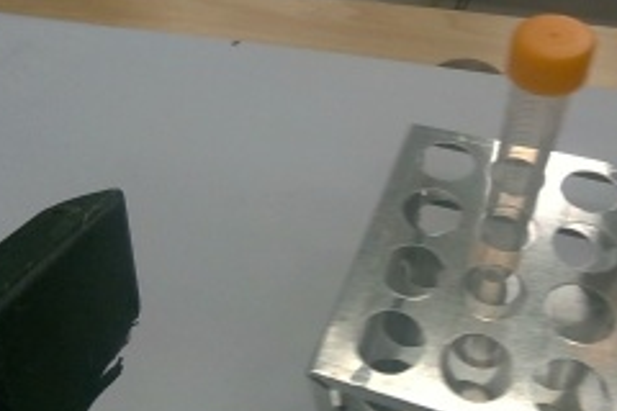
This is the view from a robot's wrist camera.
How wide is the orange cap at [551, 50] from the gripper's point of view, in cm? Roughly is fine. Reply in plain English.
The true width of the orange cap at [551, 50] is 2 cm.
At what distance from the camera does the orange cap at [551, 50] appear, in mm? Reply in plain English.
The depth of the orange cap at [551, 50] is 137 mm.
